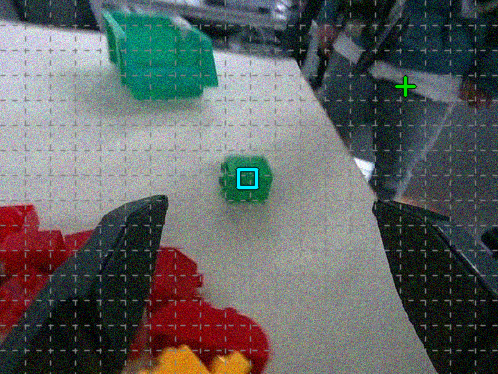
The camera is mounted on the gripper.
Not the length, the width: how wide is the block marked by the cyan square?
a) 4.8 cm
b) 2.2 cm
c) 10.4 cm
a)

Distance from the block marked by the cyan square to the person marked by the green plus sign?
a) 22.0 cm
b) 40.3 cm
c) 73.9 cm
c)

